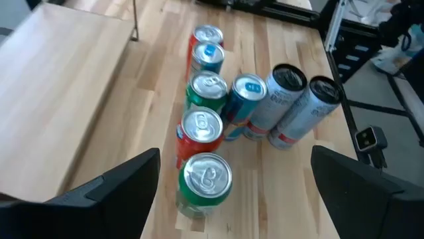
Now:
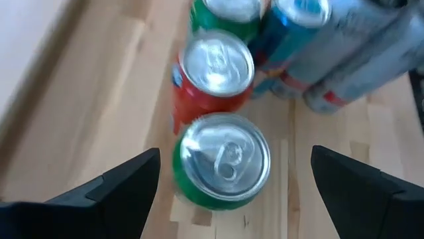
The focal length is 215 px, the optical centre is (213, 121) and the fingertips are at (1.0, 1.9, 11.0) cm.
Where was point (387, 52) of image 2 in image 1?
[304, 110]
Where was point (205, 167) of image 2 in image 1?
[197, 181]
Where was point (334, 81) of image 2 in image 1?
[282, 127]
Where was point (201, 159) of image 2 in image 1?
[194, 177]
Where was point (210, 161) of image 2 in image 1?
[198, 177]
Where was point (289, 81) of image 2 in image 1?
[254, 129]
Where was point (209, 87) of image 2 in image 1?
[198, 138]
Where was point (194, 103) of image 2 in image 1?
[190, 147]
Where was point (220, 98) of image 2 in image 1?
[205, 143]
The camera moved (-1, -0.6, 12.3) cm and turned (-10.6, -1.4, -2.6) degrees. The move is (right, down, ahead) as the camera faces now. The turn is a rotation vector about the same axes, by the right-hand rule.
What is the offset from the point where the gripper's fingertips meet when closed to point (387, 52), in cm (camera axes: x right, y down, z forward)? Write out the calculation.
Match in image 1: (304, 110)
Lens distortion: small
Without the rotation = (304, 110) rotated by (10.6, 1.4, 2.6) degrees = (314, 73)
Parallax in x = 314 - 387 = -73 px
Pixels from centre = 314 - 213 = 101 px
Depth = (focal length × move right - pixels from centre × move ahead) / parallax = (215 × (-1) - 101 × 12.3) / (-73) = (-215 - 1242.3) / (-73) = -1457.3 / (-73) = 20.0 cm
Right of the camera ≈ 16.5 cm
Down from the camera ≈ -6.5 cm
Offset = (right, down, depth) - fingertips = (16.5, -6.5, 20.0) - (1.0, 1.9, 11.0) = (15.5, -8.4, 9.0) cm
Between the fingers? no
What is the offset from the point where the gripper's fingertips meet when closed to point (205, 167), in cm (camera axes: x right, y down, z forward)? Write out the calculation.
Match in image 1: (197, 181)
Lens distortion: small
Without the rotation = (197, 181) rotated by (10.6, 1.4, 2.6) degrees = (201, 139)
Parallax in y = 139 - 167 = -28 px
Pixels from centre = 139 - 121 = 18 px
Depth = (focal length × move down - pixels from centre × move ahead) / parallax = (215 × (-0.6) - 18 × 12.3) / (-28) = (-129 - 221.4) / (-28) = -350.4 / (-28) = 12.5 cm
Right of the camera = (x - centre x) × depth / focal length = (205 - 213) × 12.5 / 215 = -0.5 cm
Down from the camera = (y - centre y) × depth / focal length = (167 - 121) × 12.5 / 215 = 2.7 cm
Offset = (right, down, depth) - fingertips = (-0.5, 2.7, 12.5) - (1.0, 1.9, 11.0) = (-1.5, 0.8, 1.5) cm
Between the fingers? maybe
